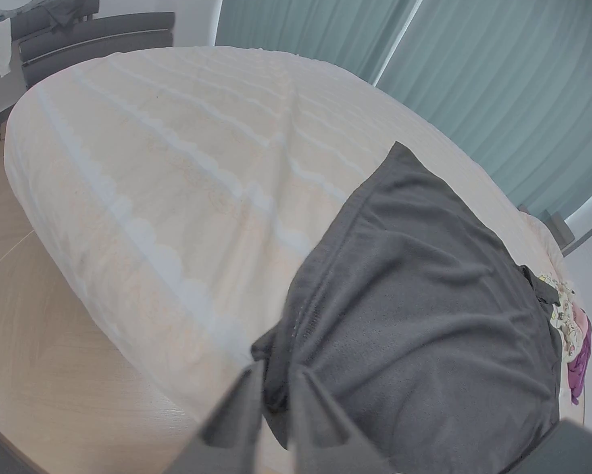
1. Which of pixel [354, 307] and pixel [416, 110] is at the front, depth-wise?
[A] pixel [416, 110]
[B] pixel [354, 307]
B
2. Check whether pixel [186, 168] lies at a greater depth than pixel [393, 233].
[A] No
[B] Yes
A
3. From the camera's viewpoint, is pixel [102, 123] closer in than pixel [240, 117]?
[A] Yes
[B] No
A
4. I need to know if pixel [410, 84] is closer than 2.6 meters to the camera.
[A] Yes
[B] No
A
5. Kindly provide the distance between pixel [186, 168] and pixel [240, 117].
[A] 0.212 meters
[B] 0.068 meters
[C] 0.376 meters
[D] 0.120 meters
D
